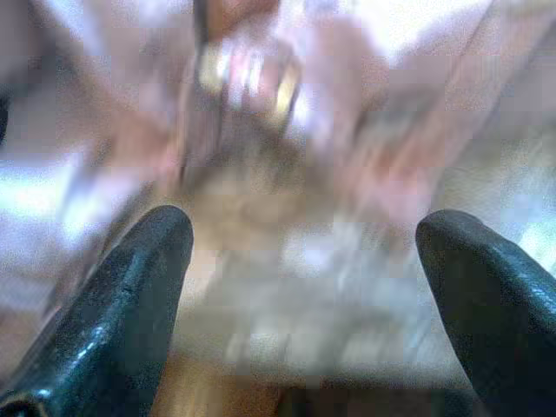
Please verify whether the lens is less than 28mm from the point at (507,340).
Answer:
No
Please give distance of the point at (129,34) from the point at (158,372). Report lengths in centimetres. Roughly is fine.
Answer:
22cm
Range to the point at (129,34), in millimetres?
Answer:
Its depth is about 226mm.
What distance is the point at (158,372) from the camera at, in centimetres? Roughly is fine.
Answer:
The camera is 8cm from the point at (158,372).
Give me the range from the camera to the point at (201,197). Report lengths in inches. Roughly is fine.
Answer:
About 12in from the camera.
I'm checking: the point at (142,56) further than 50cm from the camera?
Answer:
No
